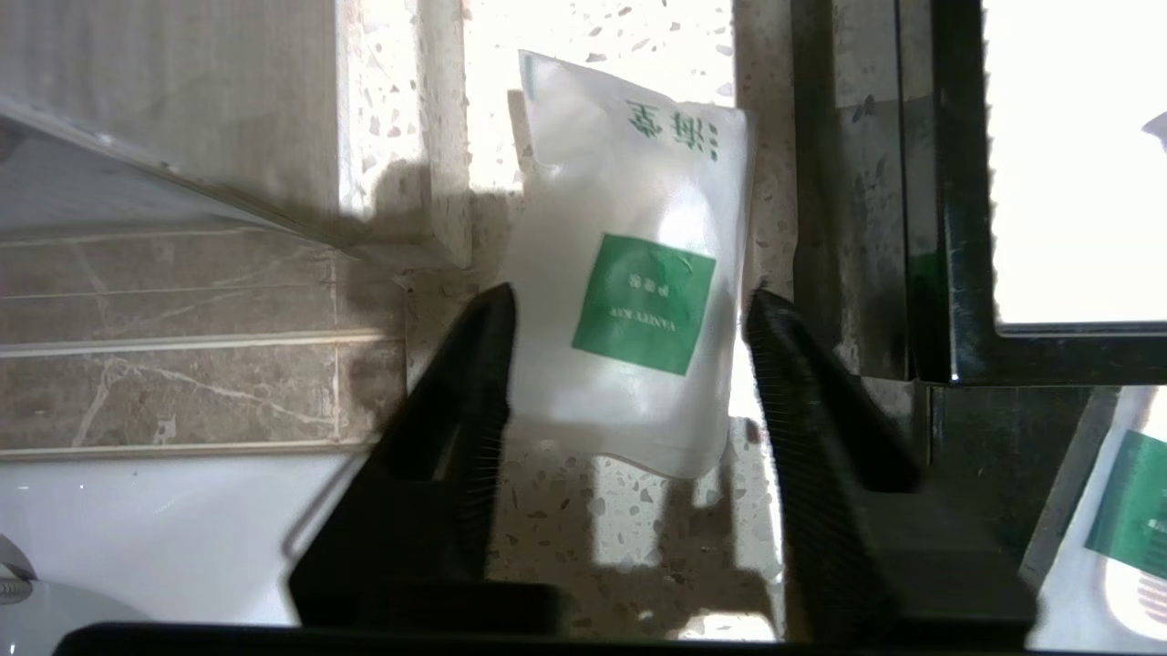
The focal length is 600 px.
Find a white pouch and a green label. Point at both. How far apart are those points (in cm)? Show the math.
White pouch: at (622, 265), depth: about 14.3 cm
Green label: at (642, 315), depth: about 14.4 cm
Offset across the image: about 1.3 cm
Depth offset = 14.4 - 14.3 = 0.1 cm
Straight-line distance = sqrt(offset across the image^2 + depth offset^2) = sqrt(1.3^2 + 0.1^2) = 1.3 cm
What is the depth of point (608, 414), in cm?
14.8
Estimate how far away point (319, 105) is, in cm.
11.0
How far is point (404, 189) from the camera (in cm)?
11.7
